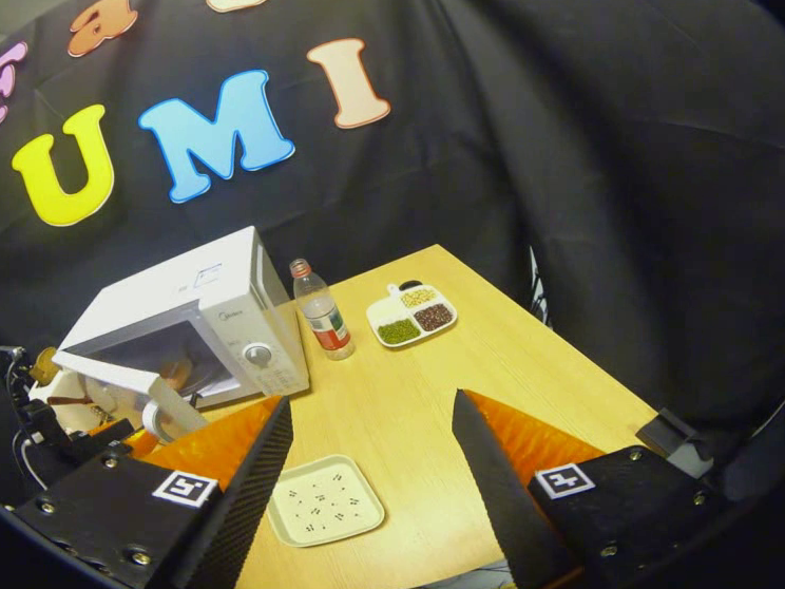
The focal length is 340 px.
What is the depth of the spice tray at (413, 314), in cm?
67.1
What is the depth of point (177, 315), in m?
0.438
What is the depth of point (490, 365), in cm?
47.5
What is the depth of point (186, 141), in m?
0.705
